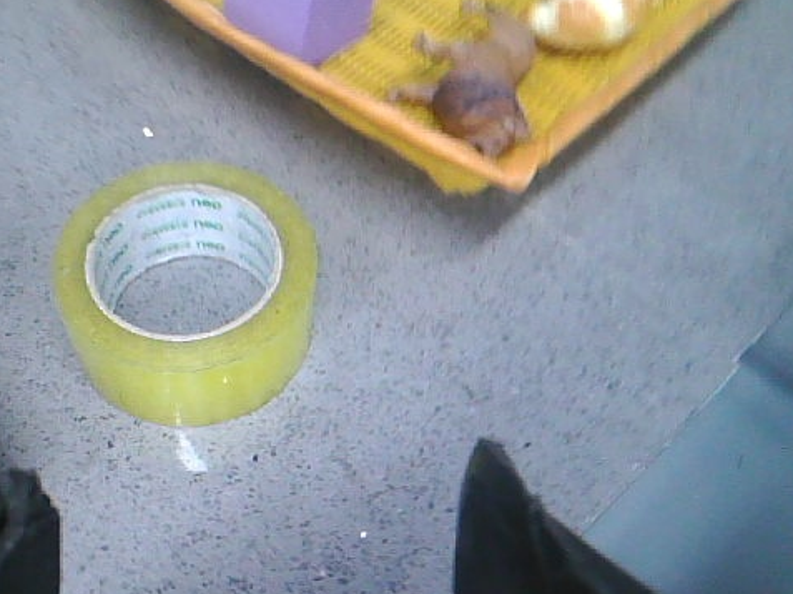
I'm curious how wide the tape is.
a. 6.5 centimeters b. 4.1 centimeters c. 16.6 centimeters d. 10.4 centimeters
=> d
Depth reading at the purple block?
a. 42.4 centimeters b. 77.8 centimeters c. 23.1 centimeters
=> a
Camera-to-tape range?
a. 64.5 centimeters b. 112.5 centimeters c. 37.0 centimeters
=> c
